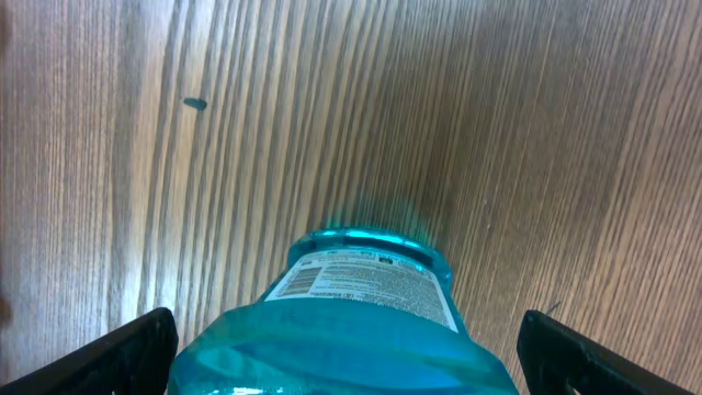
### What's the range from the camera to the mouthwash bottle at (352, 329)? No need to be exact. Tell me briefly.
Around 8 centimetres.

